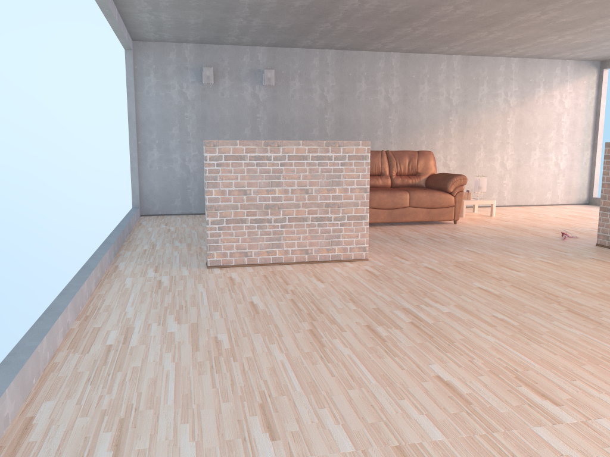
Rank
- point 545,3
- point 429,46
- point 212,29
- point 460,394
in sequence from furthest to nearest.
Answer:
point 429,46 → point 212,29 → point 545,3 → point 460,394

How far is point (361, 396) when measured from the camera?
7.05 ft

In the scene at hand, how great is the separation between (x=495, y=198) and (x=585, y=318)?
20.3 feet

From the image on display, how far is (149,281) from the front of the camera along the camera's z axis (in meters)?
3.97

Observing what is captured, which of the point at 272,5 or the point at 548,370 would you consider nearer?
the point at 548,370

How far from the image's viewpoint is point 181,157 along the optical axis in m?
7.75

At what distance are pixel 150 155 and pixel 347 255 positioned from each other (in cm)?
418

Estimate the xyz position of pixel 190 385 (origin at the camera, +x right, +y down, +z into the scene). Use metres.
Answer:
(-0.49, 0.67, 2.24)

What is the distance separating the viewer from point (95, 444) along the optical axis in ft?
5.89

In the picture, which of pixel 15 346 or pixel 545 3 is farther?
pixel 545 3

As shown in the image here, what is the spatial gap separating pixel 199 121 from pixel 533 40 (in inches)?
191

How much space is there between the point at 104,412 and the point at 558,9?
592 cm

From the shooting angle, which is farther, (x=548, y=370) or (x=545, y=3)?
(x=545, y=3)

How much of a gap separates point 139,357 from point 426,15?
16.5 ft

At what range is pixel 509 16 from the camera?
5993mm

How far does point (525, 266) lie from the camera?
4484 millimetres

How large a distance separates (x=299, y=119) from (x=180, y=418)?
6550 mm

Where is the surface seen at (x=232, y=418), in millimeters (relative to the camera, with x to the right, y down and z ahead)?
(-270, 708, 1970)

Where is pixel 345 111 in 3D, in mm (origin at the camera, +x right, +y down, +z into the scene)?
(633, -1817, 8199)

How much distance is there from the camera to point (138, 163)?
301 inches

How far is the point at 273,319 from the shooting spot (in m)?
3.11

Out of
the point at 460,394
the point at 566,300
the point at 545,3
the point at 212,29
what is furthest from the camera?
the point at 212,29

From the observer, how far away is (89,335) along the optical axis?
2828 mm
